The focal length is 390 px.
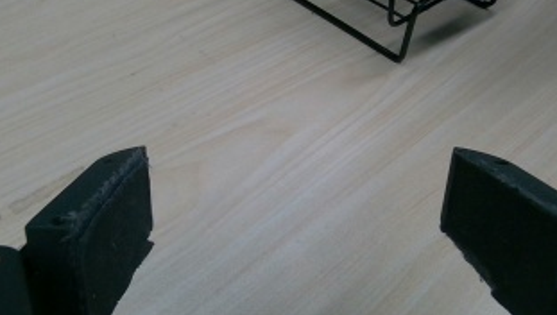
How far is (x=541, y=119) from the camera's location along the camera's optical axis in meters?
0.228

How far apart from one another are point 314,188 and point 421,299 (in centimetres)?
6.9

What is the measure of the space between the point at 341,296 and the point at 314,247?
2.4 cm

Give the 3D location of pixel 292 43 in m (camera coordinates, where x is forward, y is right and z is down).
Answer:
(0.273, 0.010, -0.081)

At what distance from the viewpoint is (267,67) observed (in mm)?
258

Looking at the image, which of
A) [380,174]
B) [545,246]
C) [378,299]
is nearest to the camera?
[545,246]

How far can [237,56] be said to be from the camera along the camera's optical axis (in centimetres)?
26.5

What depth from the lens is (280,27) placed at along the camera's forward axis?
28.5 cm

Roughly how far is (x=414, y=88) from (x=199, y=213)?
152 mm

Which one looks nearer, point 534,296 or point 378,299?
point 534,296

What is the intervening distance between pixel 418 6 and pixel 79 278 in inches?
9.15

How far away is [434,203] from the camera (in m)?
0.195

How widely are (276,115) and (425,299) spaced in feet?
0.405

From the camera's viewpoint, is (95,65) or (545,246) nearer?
(545,246)

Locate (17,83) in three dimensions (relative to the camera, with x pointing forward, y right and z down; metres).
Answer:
(0.250, -0.175, -0.050)

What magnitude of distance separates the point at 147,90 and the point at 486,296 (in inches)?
8.40

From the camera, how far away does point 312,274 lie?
0.173 meters

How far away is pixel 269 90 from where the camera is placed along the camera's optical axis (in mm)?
244

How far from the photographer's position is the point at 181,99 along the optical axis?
23.9 centimetres

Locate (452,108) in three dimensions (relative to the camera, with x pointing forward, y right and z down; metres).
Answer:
(0.234, 0.103, -0.030)

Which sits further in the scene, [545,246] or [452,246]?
[452,246]

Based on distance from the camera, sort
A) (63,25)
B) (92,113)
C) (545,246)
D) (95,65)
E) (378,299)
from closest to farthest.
(545,246) → (378,299) → (92,113) → (95,65) → (63,25)

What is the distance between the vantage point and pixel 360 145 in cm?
21.7
